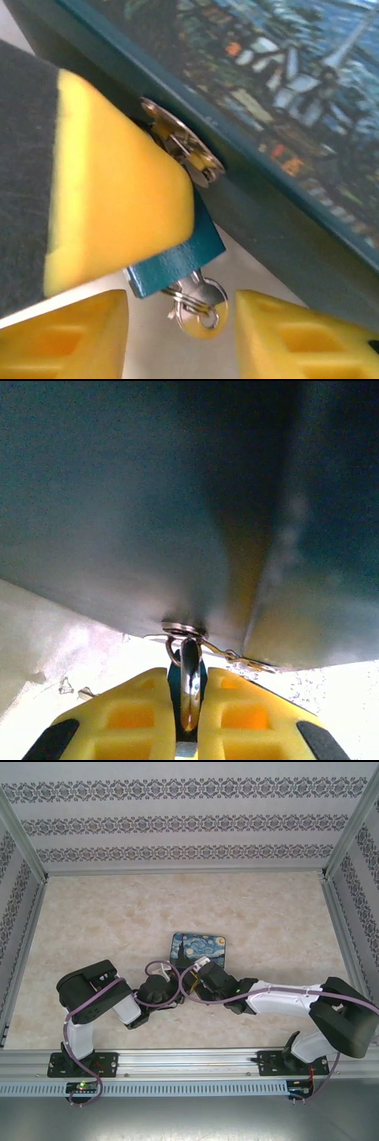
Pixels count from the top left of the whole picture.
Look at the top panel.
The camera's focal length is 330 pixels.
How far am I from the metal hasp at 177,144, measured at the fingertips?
48 mm
